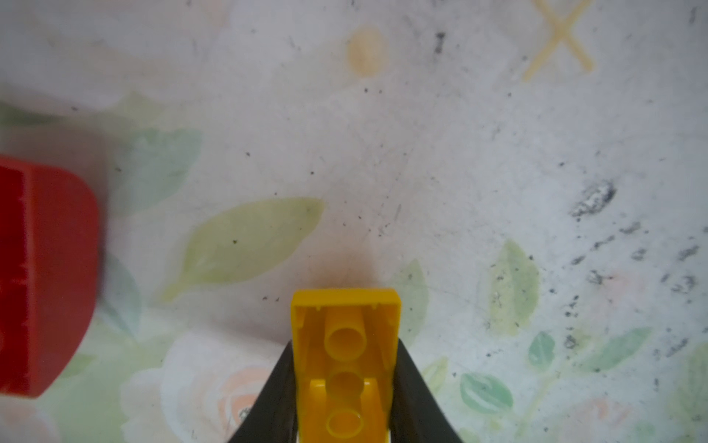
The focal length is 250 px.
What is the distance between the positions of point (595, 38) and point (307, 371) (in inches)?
5.26

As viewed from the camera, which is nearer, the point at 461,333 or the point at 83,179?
the point at 83,179

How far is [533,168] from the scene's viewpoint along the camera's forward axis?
0.294 ft

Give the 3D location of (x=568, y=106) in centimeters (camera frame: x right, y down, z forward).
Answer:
(7.6, -3.5, 8.4)

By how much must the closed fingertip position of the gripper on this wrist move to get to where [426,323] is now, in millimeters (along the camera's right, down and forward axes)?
(34, -8, 9)

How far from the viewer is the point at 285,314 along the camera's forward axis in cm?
9.6

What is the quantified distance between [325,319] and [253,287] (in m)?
0.033

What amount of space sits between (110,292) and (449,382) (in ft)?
0.465

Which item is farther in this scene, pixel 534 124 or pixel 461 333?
pixel 461 333

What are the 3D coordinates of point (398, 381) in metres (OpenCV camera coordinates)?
(0.016, 0.047, 0.075)

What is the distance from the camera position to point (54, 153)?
0.240 ft

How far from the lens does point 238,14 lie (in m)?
0.068

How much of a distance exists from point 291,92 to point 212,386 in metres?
0.111

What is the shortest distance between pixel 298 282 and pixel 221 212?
36 millimetres

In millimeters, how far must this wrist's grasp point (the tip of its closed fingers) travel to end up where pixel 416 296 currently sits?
35

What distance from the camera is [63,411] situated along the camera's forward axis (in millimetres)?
99

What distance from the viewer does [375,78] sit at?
0.250ft

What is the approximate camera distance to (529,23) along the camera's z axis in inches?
2.99

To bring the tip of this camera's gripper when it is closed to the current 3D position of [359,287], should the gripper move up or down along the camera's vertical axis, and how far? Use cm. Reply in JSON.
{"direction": "up", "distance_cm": 2.4}

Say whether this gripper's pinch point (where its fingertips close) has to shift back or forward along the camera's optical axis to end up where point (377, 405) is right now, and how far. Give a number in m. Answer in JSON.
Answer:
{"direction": "back", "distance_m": 0.018}

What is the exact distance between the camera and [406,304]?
0.329ft

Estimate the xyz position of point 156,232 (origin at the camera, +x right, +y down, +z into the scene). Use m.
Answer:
(-0.063, 0.005, 0.083)

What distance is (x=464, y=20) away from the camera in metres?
0.074

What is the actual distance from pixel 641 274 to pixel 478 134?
0.100 meters

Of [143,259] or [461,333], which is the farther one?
[461,333]
